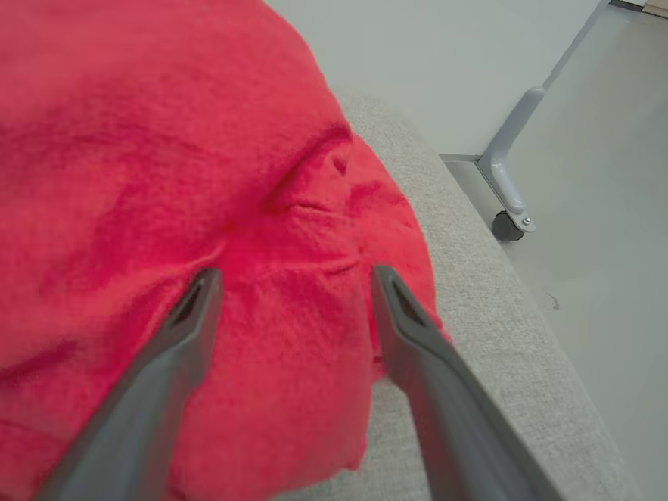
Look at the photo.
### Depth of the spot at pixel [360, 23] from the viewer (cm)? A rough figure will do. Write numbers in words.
Fifty-five centimetres.

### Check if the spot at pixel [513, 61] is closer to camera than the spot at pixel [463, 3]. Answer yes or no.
No.

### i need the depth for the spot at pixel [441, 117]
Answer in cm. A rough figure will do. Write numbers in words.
Seventy-six centimetres.

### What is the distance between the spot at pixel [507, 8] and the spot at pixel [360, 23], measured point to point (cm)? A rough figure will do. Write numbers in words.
Twenty-five centimetres.

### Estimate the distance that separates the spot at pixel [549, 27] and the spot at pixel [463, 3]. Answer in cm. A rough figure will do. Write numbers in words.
Twenty centimetres.

